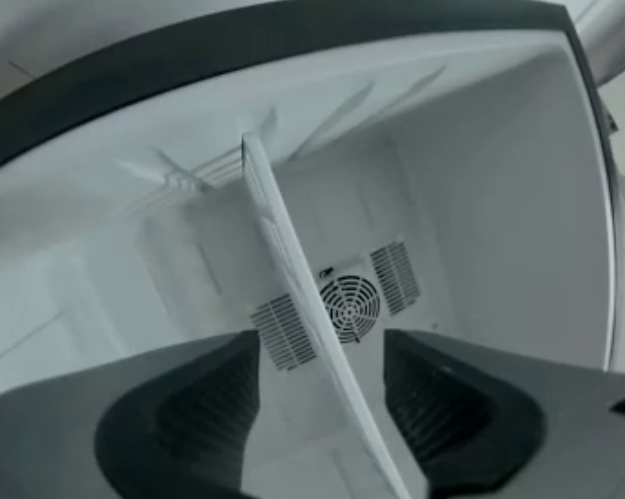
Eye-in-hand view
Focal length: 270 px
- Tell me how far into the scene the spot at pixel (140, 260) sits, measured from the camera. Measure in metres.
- roughly 0.250 m
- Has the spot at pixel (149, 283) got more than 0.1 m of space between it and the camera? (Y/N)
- Y
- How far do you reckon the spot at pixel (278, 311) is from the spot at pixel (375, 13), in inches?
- roughly 10.9 in
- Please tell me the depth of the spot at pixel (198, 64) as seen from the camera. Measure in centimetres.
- roughly 6.0 cm
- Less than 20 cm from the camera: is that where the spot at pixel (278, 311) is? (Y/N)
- N
